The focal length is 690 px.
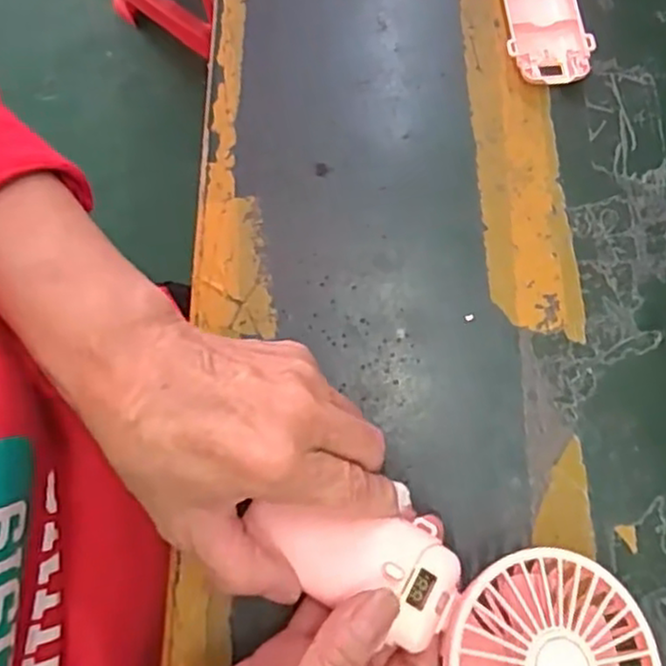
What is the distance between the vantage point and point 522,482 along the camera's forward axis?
35.4 cm

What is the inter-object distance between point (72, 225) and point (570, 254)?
0.250m

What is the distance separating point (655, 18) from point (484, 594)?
347 millimetres

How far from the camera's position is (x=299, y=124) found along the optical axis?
395mm

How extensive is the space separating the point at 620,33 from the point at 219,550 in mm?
359

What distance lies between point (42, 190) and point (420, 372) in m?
0.198

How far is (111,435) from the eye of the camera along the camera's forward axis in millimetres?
285

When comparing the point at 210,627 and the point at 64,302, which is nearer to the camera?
the point at 64,302

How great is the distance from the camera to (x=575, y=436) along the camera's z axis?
35.4cm

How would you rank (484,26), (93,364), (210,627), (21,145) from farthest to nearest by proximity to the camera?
1. (484,26)
2. (210,627)
3. (21,145)
4. (93,364)

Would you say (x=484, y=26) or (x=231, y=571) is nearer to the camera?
(x=231, y=571)

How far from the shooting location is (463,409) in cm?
36.2

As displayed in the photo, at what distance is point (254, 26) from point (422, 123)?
12.2 centimetres

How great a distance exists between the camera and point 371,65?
15.64 inches

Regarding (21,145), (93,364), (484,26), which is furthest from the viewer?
(484,26)

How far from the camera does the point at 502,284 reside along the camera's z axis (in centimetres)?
37.1

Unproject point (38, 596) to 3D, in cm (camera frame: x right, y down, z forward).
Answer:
(-11.7, 10.3, 32.9)

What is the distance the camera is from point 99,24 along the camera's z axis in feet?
3.827

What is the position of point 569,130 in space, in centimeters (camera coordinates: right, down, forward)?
(14.1, -12.1, 38.4)

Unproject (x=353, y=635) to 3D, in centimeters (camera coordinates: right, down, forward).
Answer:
(1.1, 11.3, 29.2)

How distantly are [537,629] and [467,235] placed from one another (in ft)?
0.632

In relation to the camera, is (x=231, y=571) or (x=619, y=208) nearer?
(x=231, y=571)

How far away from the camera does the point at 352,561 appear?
12.38 inches
